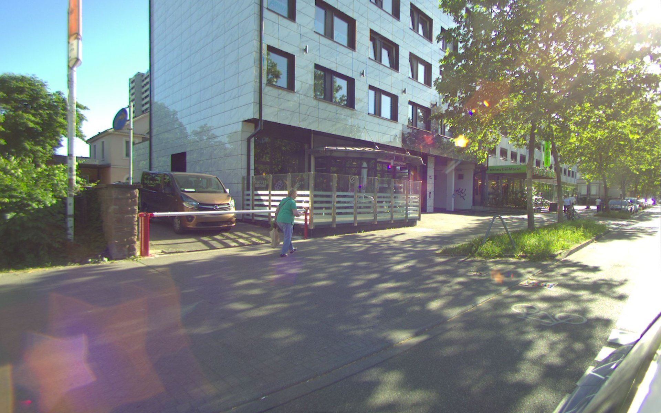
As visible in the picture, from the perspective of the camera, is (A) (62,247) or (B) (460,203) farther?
(B) (460,203)

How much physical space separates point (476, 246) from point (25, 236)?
10.1 meters

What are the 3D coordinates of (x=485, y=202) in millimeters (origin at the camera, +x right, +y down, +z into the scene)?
(14786, 10, 31615)

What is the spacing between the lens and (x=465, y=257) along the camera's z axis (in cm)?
836

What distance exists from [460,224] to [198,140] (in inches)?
527

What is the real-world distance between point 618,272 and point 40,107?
37797 mm

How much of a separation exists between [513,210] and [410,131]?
13833 millimetres

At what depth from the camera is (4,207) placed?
21.2 feet

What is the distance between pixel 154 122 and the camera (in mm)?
21747

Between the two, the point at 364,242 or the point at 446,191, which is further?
the point at 446,191

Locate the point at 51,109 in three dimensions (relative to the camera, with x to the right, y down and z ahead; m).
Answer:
(-22.90, -7.49, 28.50)

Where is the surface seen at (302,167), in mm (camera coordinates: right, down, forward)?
(-1227, -1714, 17395)

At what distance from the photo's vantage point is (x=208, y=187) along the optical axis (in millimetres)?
11530

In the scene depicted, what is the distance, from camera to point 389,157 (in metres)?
18.7

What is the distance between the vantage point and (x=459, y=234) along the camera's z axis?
12433mm

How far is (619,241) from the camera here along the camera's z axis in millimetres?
11891

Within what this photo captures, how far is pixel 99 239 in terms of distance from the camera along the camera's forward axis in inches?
309

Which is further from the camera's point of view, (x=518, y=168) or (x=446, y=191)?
(x=446, y=191)

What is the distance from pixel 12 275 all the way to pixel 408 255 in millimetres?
7801

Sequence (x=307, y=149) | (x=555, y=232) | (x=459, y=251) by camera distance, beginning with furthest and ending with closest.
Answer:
(x=307, y=149) → (x=555, y=232) → (x=459, y=251)

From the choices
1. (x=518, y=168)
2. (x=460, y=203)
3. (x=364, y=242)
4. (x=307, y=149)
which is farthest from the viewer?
(x=460, y=203)

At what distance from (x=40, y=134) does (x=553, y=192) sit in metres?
60.6

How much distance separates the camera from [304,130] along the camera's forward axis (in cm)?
1735
